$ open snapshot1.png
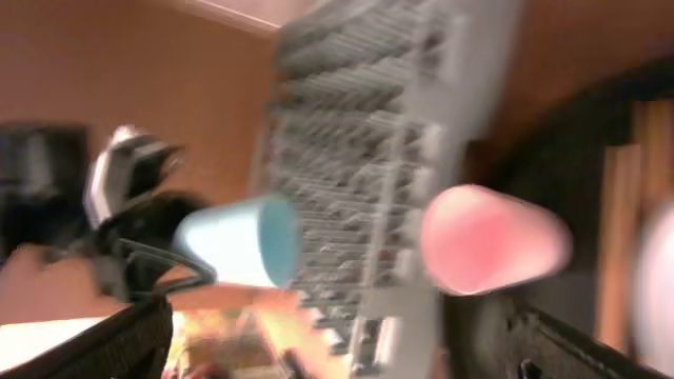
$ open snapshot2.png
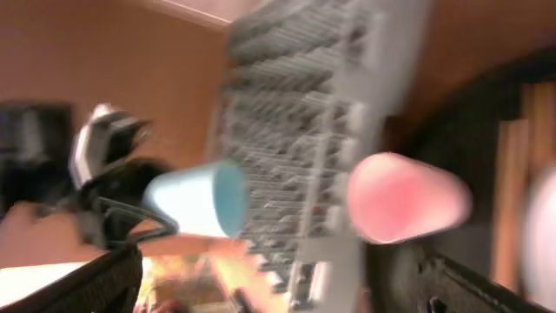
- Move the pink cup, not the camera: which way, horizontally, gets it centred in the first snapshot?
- left
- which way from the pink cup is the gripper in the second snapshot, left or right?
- left
